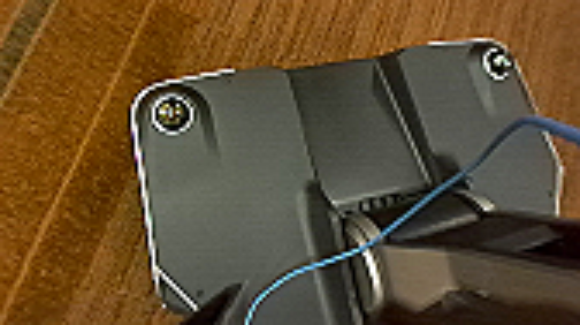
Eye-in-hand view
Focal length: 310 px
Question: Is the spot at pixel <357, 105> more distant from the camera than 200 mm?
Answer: yes

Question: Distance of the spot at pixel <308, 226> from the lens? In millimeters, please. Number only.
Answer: 420

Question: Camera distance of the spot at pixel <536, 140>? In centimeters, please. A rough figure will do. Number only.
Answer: 53

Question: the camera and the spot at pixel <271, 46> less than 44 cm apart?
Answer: no

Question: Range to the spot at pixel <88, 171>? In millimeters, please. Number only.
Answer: 642

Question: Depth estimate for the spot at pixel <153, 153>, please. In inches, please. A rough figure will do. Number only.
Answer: 16

